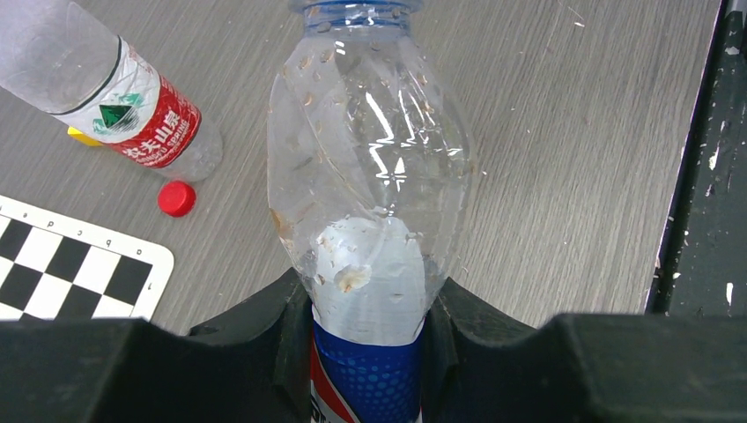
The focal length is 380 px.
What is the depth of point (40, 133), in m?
0.413
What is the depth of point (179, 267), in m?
0.327
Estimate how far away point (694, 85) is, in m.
0.287
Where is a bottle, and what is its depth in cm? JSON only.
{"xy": [73, 70], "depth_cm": 21.6}
